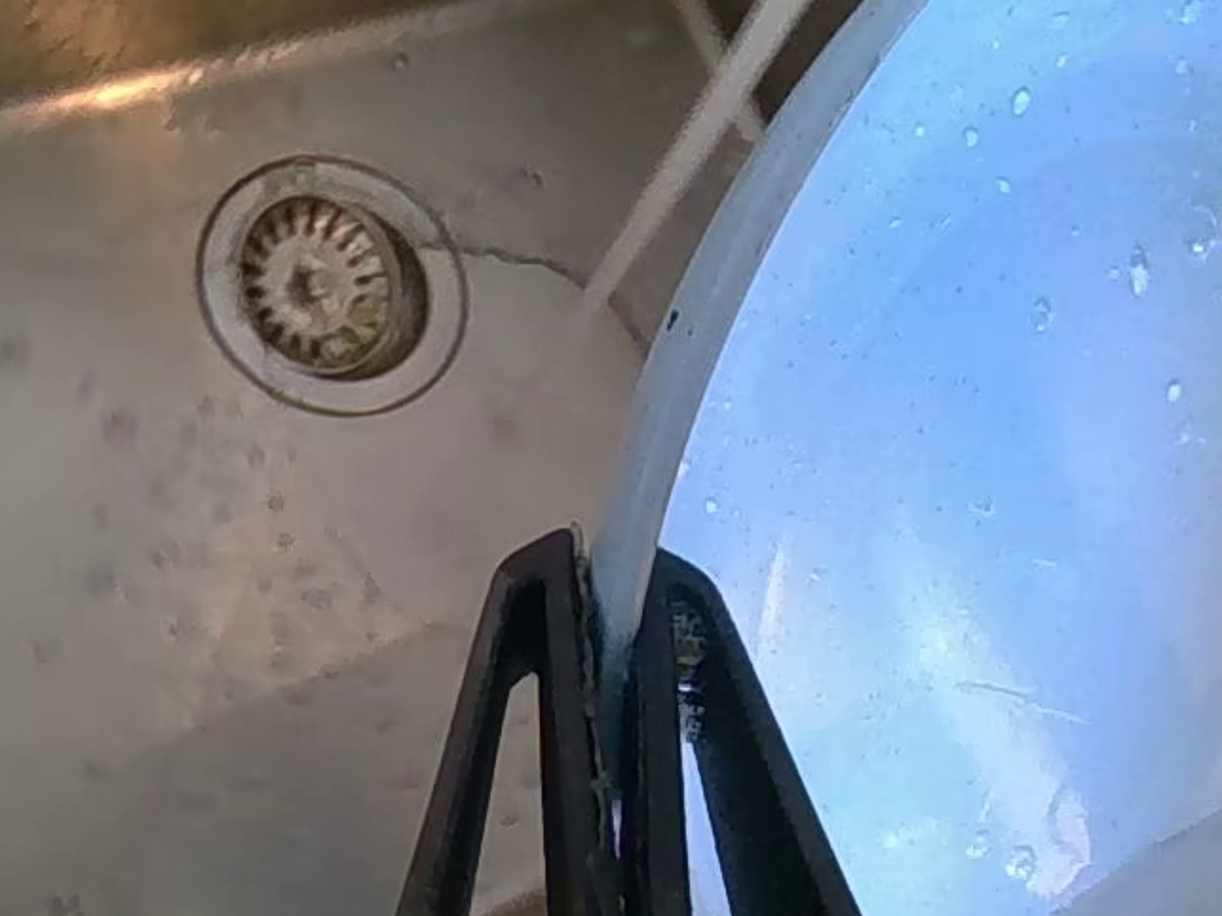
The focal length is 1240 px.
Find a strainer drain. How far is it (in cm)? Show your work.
Position in the image: (331, 284)
Endpoints: (232, 189), (429, 385)
Size in pixels = sqrt((429 - 232)**2 + (385 - 189)**2) = 278 px
Physical size ~ 11.3 cm
Distance = focal length * physical size / size in pixels = 1240 * 11.3 / 278 = 50.4 cm
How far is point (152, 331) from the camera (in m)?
0.48
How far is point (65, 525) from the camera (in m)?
0.46
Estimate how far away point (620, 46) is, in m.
0.58
